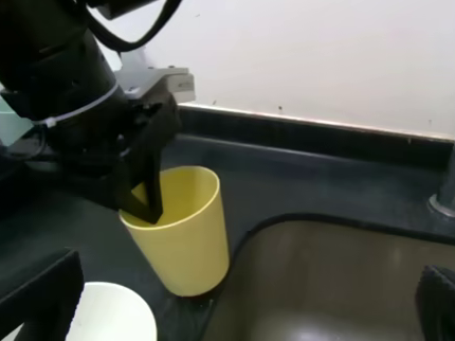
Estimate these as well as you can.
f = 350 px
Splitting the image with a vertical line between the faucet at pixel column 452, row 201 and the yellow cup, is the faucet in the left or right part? right
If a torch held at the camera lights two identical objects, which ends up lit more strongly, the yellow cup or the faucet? the yellow cup
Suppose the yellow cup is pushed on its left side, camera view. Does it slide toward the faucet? yes
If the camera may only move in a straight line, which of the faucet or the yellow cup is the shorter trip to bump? the yellow cup
